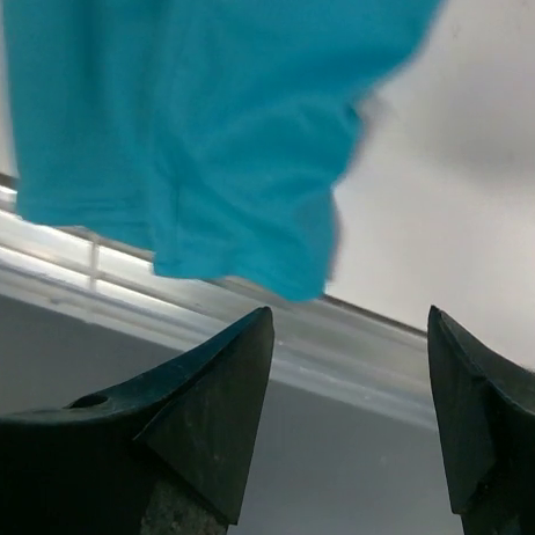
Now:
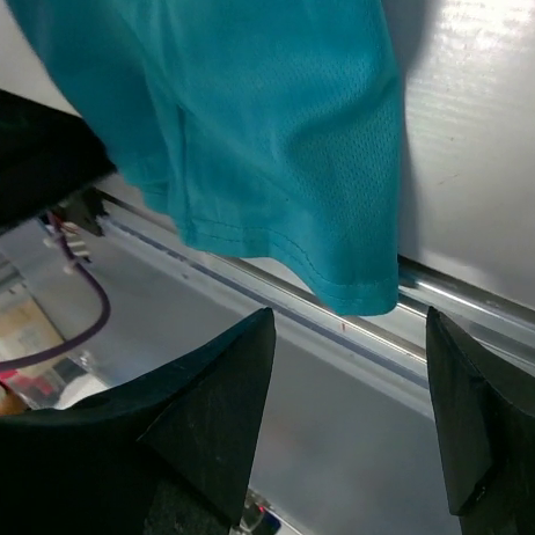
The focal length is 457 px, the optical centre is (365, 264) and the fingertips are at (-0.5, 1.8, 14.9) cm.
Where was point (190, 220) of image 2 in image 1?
[175, 256]
